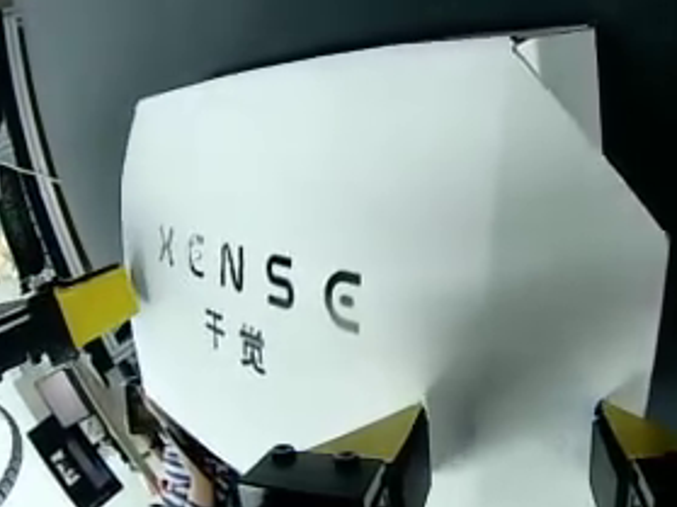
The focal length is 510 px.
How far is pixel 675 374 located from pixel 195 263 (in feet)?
0.591

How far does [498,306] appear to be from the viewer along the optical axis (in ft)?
0.364

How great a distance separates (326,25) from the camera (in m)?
0.178

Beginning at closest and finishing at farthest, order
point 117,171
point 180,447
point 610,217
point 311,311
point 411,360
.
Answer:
point 610,217, point 411,360, point 311,311, point 117,171, point 180,447

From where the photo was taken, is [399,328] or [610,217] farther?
[399,328]

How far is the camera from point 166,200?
0.217 m

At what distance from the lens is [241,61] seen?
0.223 m

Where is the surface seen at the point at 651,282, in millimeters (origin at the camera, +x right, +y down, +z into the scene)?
(69, 7, 98)

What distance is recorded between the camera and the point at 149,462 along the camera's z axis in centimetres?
270.8

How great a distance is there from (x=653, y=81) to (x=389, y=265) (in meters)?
0.083

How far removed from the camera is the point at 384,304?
0.131m

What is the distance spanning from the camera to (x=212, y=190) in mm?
186

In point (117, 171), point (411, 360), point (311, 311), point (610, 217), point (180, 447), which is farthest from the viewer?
point (180, 447)

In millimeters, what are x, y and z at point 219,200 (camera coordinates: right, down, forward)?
(-44, -18, 182)

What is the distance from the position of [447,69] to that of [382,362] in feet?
0.248

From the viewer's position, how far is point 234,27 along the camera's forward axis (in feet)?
0.717

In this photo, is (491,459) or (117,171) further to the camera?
(117,171)

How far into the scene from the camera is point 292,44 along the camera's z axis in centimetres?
19.4

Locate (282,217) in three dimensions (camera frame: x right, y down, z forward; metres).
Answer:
(-0.017, -0.011, 0.155)

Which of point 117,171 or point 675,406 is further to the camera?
point 117,171

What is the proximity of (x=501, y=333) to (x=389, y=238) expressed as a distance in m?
0.036

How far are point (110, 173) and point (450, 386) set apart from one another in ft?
1.313

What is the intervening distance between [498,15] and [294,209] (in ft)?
0.266
